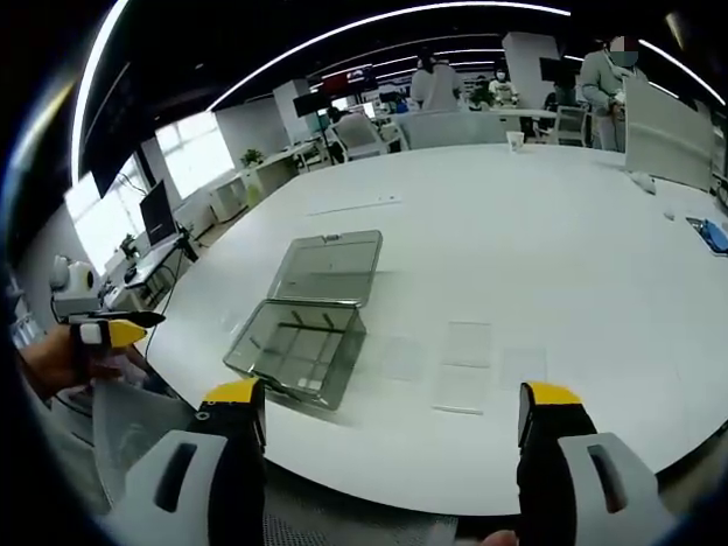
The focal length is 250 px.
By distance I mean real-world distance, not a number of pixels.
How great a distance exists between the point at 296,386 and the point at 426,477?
181 mm

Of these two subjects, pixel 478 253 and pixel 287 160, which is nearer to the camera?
pixel 478 253

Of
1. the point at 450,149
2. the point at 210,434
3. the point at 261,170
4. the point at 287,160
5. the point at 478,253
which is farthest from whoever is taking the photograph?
the point at 287,160

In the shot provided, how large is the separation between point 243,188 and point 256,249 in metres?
4.225

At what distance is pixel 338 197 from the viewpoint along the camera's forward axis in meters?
0.765

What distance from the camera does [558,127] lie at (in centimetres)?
157.9

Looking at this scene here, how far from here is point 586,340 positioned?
0.599 ft

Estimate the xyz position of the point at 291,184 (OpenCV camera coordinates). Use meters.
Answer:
(-0.394, -0.466, 1.211)

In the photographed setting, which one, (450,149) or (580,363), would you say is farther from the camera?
(450,149)

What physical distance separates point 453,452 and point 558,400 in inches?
5.71

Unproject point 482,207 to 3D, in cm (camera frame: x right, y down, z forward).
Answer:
(24.9, -14.2, 46.6)

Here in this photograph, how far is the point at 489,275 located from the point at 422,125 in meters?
1.009

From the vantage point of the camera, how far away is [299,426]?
0.738ft

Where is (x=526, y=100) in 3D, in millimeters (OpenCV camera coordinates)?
(2732, -3037, 2763)

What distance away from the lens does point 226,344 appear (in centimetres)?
36.6

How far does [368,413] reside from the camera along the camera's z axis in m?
0.220

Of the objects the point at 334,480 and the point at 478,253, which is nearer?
the point at 334,480

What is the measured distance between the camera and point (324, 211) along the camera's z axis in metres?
0.699

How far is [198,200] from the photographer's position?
3795 millimetres

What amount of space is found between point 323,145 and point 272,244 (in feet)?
13.304

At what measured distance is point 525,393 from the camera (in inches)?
3.09

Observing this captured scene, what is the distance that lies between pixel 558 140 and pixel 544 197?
230.8 cm

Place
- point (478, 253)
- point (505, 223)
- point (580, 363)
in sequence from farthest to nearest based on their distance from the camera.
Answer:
point (505, 223)
point (478, 253)
point (580, 363)
